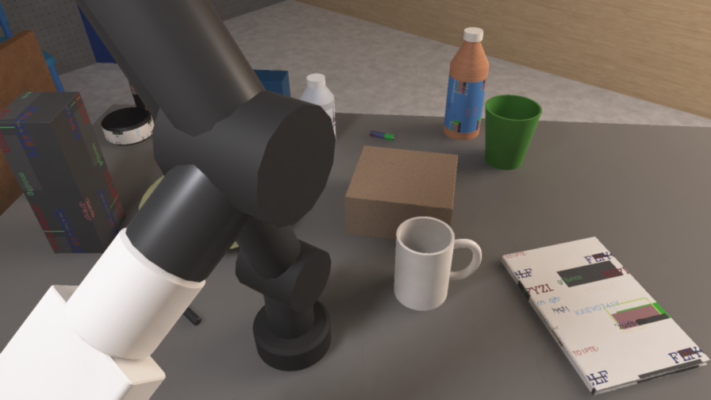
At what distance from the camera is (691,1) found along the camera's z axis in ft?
7.663

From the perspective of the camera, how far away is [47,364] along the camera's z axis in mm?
269

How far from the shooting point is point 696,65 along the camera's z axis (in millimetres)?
2442

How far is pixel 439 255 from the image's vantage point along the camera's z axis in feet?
1.846

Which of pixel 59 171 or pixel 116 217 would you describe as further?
pixel 116 217

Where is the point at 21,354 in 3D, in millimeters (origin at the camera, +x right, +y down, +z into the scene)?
(-177, 82, 275)

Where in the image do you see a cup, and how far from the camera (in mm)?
(509, 132), 788 mm

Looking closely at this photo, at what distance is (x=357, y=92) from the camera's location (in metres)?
2.790

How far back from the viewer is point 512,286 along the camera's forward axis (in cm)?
64.2

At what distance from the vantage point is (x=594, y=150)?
88.2 centimetres

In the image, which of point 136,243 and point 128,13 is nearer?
point 128,13

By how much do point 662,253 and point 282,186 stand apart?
0.622 metres

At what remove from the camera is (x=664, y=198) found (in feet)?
2.550

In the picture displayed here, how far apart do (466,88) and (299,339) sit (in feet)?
1.682

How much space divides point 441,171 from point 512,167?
0.566ft

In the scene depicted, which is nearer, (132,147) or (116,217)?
(116,217)

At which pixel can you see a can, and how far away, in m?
(128, 126), 0.899 m

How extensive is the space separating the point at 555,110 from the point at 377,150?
2100mm

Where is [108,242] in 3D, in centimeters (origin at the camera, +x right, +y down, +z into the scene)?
(-33.6, 5.8, 70.6)

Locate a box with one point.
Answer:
(61, 171)
